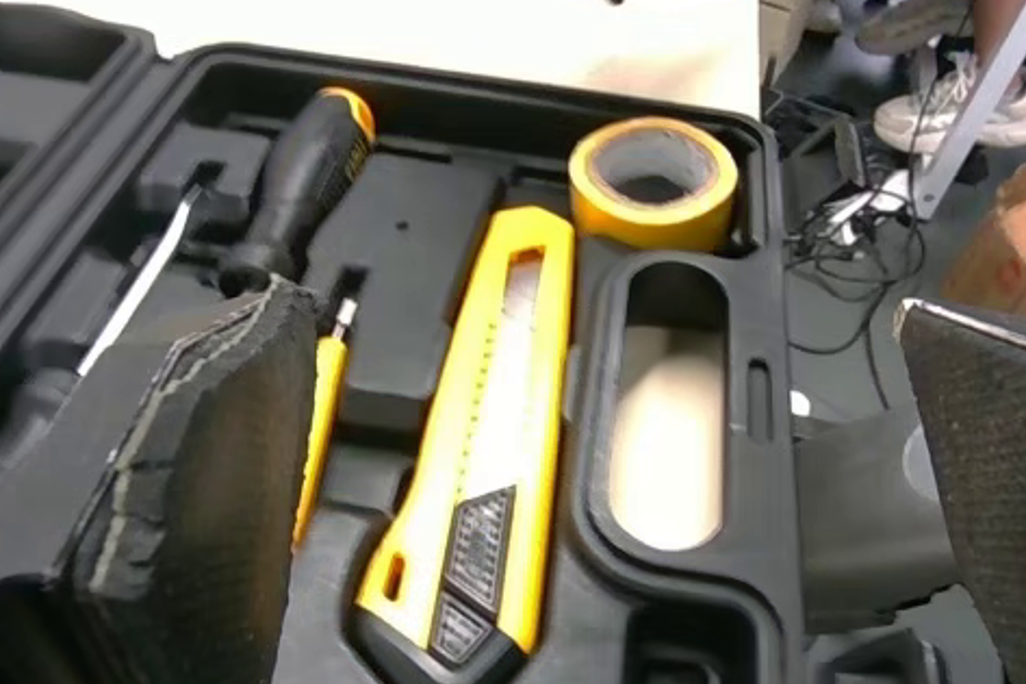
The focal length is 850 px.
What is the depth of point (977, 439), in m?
0.085
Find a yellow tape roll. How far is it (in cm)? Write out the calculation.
Position in the image: (651, 176)
Edge pixels: (568, 176), (735, 188)
Size in the image = √((735 − 568)² + (188 − 176)²) = 167 px
Actual size ≈ 4.4 cm
Depth = focal length × actual size / size in the image = 850 × 4.4 / 167 = 22.4 cm
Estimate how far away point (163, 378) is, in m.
0.066
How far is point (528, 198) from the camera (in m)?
0.252
